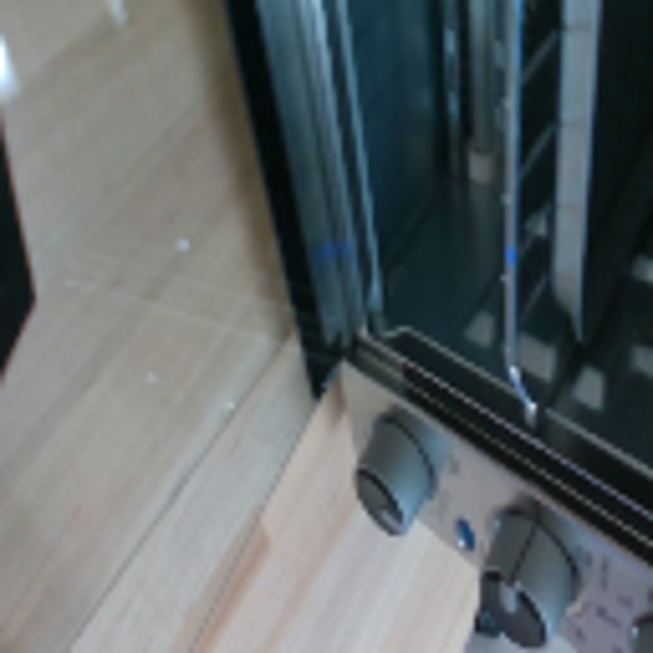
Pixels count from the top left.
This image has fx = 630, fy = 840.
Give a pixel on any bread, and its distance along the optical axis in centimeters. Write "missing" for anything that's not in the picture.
missing
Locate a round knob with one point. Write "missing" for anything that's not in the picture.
(395, 466)
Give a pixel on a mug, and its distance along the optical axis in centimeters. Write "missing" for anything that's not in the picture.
missing
